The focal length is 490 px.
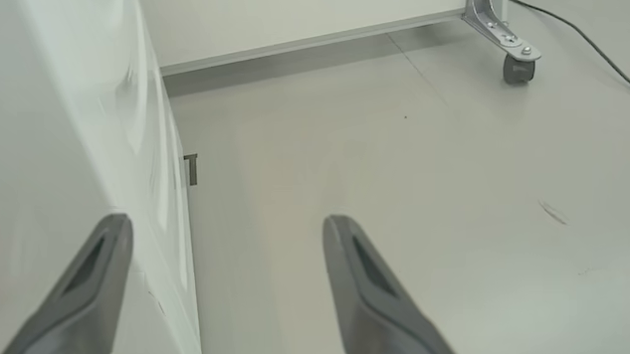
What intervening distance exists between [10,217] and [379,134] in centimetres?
61.0

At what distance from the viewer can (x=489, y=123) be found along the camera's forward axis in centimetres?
80.0

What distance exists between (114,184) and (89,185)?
1.8 centimetres

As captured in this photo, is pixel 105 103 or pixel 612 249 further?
pixel 612 249

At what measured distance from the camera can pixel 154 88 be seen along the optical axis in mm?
546

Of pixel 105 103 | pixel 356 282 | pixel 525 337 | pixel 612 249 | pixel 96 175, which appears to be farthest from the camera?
pixel 612 249

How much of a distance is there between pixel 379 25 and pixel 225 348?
64.8 centimetres

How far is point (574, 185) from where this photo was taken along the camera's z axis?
688 millimetres

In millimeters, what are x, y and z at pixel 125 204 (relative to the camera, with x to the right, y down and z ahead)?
(-119, 17, 294)

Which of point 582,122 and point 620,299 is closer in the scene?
point 620,299

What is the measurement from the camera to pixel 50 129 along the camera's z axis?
229 mm

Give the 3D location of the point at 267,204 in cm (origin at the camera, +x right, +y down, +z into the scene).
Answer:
(-6.7, 3.8, 67.9)

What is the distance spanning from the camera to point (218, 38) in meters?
0.855

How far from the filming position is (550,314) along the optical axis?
54.3 cm

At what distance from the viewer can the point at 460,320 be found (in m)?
0.539

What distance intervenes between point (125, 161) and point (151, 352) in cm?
16.4

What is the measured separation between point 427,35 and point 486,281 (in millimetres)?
607

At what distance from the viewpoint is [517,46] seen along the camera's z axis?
86.1 centimetres

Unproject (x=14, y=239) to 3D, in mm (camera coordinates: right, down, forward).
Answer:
(-180, 38, 266)

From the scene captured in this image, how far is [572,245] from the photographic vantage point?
2.010 ft

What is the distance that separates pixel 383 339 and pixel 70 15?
0.827 ft

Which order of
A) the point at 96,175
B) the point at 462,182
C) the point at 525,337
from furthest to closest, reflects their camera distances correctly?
the point at 462,182 → the point at 525,337 → the point at 96,175
